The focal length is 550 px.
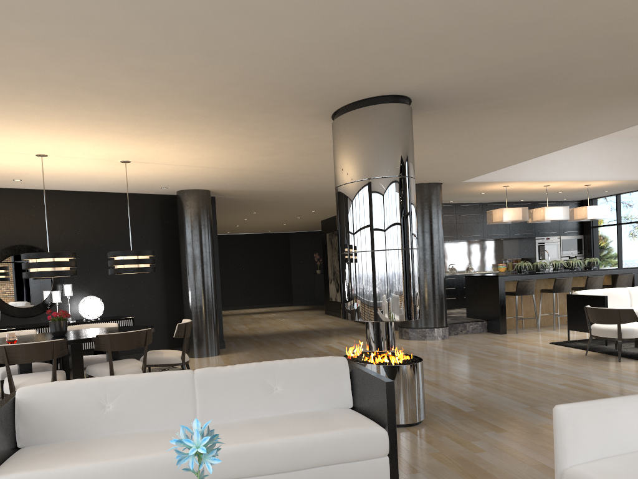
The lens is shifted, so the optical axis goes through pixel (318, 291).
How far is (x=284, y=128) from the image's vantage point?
5.34 meters

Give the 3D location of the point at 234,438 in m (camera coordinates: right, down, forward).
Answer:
(-0.44, 0.76, 2.85)

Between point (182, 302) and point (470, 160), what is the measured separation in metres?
5.22

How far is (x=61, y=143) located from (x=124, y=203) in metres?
3.41

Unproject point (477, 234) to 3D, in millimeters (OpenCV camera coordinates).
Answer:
(3800, -1390, 13182)

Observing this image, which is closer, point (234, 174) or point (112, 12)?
point (112, 12)

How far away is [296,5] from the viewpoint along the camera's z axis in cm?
286

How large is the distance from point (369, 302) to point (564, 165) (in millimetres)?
7290

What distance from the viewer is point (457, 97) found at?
4627mm

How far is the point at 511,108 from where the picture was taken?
504 centimetres

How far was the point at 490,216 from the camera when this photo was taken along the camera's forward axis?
34.7 ft

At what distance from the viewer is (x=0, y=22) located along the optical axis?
289 cm

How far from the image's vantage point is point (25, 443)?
2987 millimetres

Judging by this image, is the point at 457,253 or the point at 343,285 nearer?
the point at 343,285

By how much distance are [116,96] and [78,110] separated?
51 centimetres

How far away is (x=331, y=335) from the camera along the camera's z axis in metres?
11.1

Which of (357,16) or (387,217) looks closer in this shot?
(357,16)

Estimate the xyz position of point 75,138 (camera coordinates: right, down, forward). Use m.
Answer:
(-2.35, -1.49, 5.31)

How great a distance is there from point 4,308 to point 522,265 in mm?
8672

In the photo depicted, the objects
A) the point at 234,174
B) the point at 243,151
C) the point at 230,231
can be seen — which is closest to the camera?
the point at 243,151

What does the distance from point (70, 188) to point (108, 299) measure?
1791 mm

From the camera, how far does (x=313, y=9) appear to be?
2912mm

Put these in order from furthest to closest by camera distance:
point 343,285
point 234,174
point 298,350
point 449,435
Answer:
point 298,350, point 234,174, point 343,285, point 449,435
